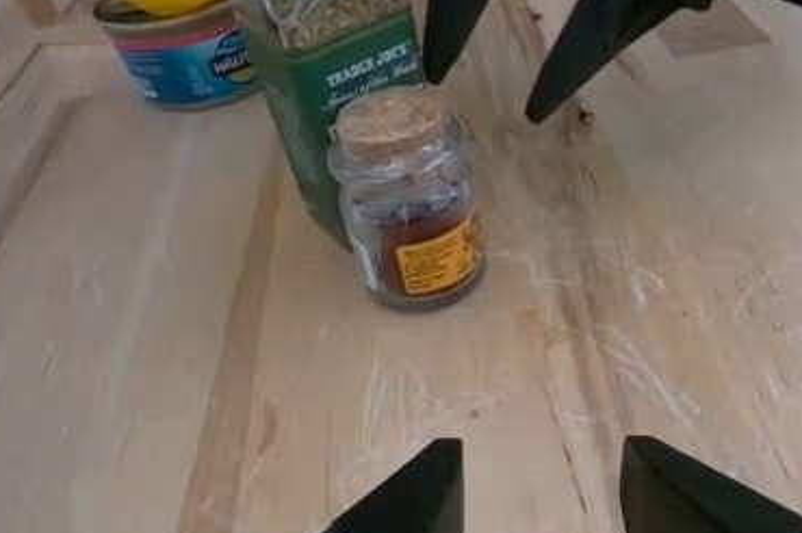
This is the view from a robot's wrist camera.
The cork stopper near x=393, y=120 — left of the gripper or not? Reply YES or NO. YES.
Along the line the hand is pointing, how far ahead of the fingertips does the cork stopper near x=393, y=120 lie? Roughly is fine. 11 cm.
